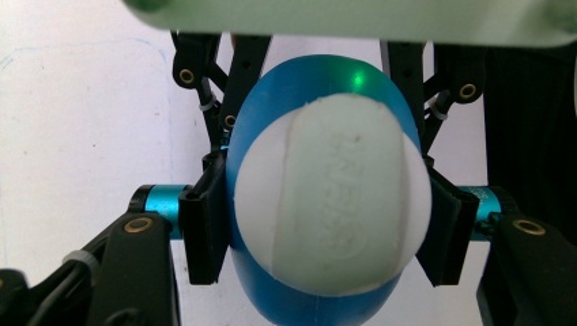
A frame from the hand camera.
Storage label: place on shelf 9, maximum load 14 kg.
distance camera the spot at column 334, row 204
approximately 6.2 centimeters
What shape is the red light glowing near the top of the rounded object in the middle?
The light is green, not red, and it looks like a small round dot.
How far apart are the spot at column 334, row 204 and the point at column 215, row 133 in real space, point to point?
approximately 11.0 centimeters
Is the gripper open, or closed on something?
Closed on an object
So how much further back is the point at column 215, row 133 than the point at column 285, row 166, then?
approximately 9.5 centimeters
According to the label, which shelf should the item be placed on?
The item should go on shelf 9.
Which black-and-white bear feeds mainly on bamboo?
The giant panda
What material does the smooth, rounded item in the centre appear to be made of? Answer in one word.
Plastic
